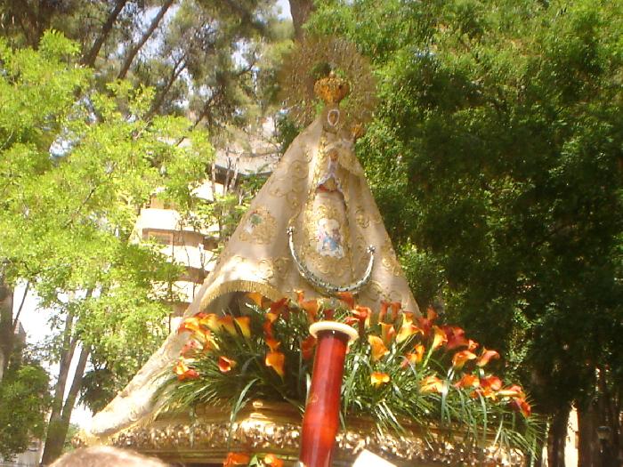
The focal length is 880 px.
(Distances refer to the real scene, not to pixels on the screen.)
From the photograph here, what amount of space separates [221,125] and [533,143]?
1296 cm

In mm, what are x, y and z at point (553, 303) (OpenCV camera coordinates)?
(2619, 762, 9531)

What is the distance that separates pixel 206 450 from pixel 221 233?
515 inches

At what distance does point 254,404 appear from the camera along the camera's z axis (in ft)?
14.2

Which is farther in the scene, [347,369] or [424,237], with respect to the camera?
[424,237]

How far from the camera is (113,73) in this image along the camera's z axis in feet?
66.3

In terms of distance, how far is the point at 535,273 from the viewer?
985 centimetres

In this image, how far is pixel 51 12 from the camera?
17.2 m

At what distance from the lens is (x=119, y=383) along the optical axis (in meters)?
20.7

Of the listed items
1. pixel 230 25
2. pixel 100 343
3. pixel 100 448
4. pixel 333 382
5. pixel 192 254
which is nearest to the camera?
pixel 100 448

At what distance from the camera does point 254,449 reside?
4.19 m

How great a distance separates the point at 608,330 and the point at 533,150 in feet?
6.82

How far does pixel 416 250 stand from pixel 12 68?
21.7 feet

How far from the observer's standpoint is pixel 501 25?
10.9m

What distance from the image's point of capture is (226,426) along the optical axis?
14.0 feet

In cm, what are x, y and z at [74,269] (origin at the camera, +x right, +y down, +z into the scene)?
(-332, 51, 1231)

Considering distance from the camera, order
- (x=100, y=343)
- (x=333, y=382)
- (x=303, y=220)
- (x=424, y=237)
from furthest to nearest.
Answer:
(x=100, y=343) → (x=424, y=237) → (x=303, y=220) → (x=333, y=382)

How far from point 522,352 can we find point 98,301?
6.36 meters

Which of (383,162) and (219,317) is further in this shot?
(383,162)

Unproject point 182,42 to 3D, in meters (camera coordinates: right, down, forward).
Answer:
(-3.08, -4.56, 20.94)

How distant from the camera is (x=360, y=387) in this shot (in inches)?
173

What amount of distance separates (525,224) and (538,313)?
1.09 meters
